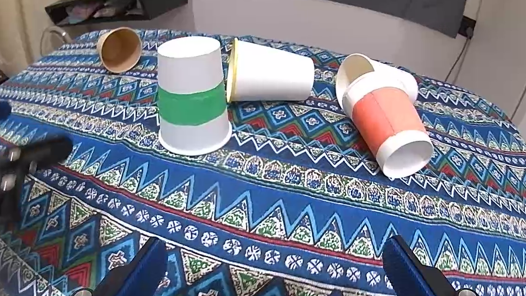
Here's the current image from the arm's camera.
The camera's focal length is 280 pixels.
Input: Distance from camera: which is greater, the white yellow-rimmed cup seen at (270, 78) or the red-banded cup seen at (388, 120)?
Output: white yellow-rimmed cup
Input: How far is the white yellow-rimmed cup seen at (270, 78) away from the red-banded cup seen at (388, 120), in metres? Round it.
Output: 0.13
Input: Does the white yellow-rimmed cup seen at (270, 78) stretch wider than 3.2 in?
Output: No
